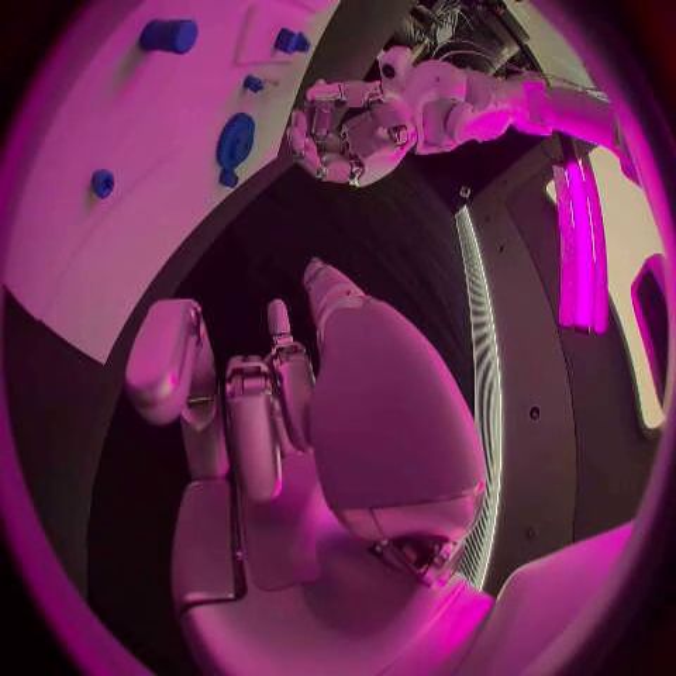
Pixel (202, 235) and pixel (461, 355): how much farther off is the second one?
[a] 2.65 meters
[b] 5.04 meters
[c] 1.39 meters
c
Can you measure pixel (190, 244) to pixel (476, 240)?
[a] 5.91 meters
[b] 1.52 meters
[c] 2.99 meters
c
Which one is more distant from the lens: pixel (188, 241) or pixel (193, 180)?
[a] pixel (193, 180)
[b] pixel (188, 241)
b
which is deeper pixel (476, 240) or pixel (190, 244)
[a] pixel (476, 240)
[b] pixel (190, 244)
a
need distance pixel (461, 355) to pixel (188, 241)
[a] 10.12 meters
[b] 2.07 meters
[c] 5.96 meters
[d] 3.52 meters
b
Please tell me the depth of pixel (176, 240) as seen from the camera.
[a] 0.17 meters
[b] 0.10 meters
a
